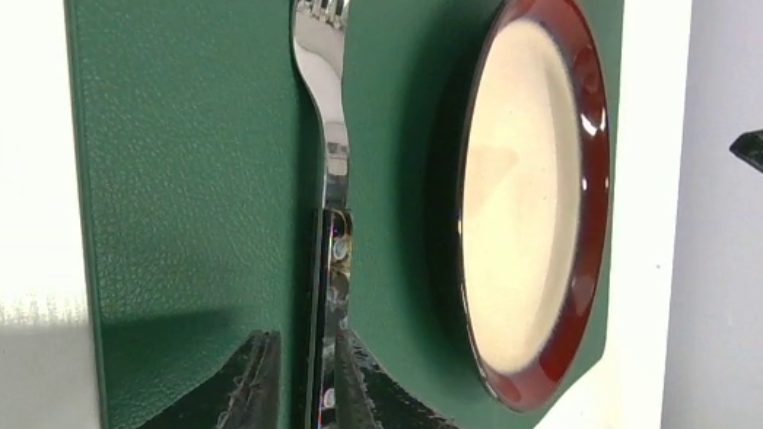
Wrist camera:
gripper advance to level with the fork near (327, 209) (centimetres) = 4
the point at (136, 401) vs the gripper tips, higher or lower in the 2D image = lower
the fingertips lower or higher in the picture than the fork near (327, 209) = lower
